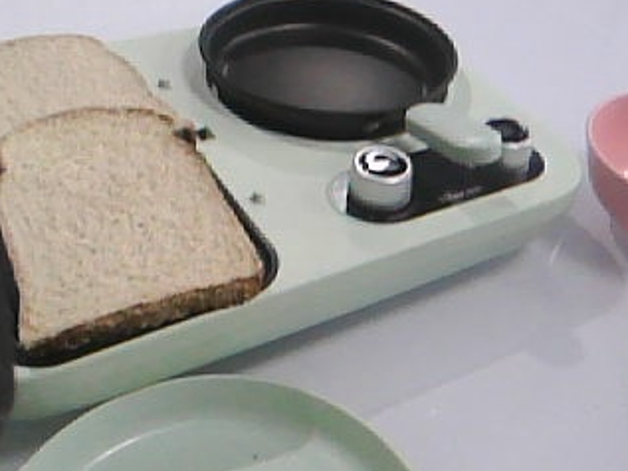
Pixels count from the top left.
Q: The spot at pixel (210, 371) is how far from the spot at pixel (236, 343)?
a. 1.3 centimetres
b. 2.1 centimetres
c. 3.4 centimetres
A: c
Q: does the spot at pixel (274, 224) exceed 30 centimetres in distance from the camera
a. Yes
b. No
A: a
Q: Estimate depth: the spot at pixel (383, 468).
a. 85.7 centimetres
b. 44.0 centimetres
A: b
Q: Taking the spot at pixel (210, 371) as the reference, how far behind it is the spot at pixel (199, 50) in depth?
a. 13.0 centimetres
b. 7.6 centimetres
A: a
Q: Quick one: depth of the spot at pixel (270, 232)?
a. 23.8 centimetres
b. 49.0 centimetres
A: b
